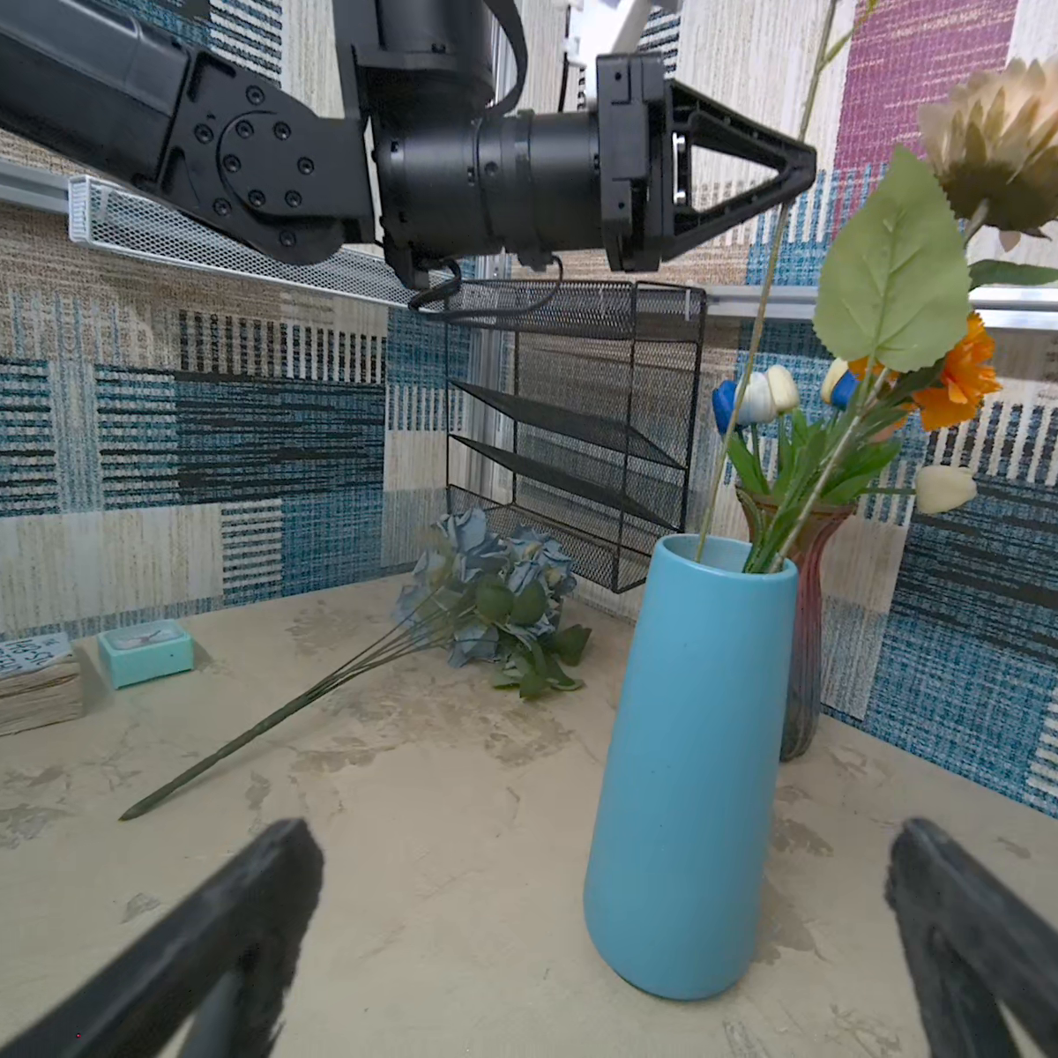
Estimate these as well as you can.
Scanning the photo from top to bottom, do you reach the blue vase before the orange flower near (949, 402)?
no
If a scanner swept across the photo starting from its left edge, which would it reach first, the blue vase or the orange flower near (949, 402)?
the blue vase
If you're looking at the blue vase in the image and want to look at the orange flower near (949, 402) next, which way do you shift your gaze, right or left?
right
